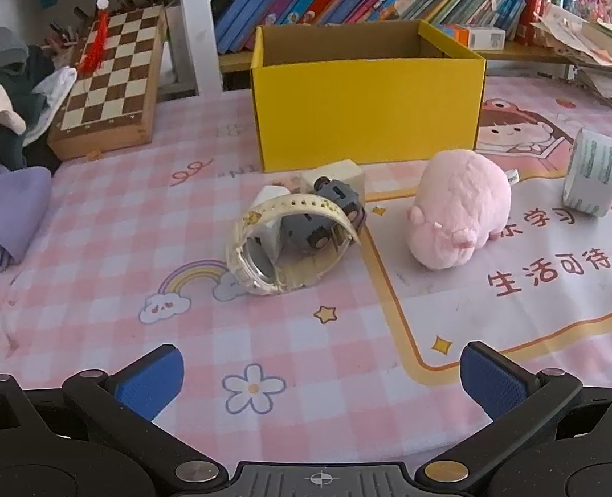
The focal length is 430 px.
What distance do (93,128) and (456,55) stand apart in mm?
461

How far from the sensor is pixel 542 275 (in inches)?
12.16

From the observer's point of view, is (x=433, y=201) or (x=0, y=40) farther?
(x=0, y=40)

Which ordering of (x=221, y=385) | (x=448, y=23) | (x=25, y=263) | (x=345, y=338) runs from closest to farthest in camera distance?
(x=221, y=385) → (x=345, y=338) → (x=25, y=263) → (x=448, y=23)

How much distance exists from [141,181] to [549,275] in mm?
428

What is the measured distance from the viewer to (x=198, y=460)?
6.4 centimetres

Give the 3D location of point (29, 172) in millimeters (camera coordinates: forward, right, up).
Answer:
(392, -305, 82)

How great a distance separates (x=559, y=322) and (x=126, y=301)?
33.7 centimetres

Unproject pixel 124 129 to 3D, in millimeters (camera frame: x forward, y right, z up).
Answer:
(499, -235, 152)

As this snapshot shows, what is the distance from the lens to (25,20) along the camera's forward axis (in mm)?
669

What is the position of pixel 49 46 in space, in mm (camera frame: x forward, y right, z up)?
(682, -527, 408)

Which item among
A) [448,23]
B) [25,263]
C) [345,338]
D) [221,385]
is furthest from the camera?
[448,23]

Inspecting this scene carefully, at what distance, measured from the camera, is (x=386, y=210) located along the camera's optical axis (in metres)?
0.386

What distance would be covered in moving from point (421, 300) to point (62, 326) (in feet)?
0.931

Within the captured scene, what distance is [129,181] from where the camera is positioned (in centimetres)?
46.1

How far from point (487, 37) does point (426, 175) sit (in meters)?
0.538

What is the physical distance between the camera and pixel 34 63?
0.546 meters

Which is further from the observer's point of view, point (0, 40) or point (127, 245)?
point (0, 40)

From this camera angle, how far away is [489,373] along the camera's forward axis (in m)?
0.114

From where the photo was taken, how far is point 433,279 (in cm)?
31.8

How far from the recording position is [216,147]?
19.84 inches

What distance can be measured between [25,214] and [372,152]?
0.376 m

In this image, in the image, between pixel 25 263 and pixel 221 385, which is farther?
pixel 25 263
